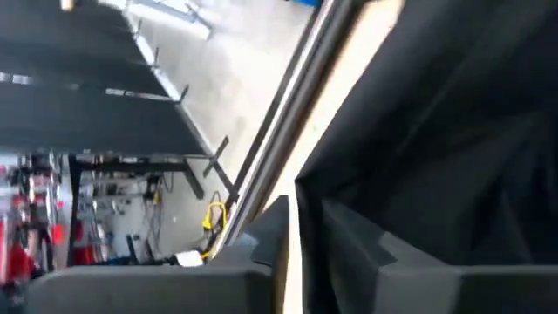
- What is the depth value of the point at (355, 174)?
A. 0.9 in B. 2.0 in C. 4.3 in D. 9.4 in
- C
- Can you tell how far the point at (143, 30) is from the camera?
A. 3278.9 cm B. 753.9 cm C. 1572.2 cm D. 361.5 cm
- D
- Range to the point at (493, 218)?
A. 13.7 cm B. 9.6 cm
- A
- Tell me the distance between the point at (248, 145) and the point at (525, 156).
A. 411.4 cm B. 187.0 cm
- B
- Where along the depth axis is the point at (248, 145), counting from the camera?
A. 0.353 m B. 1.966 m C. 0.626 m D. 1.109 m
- B
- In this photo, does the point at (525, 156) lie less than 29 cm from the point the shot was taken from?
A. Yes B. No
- A
